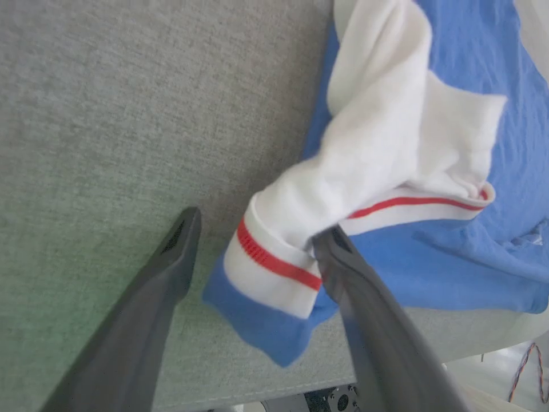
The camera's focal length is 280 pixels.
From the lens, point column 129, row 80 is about 8 centimeters away.
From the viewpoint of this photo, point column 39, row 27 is 7 centimeters away.
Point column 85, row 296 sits 8 centimeters from the camera.
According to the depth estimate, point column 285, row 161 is 12 centimeters from the camera.
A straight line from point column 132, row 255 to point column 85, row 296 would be 2 centimeters long.
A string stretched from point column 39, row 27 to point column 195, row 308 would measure 10 centimeters.
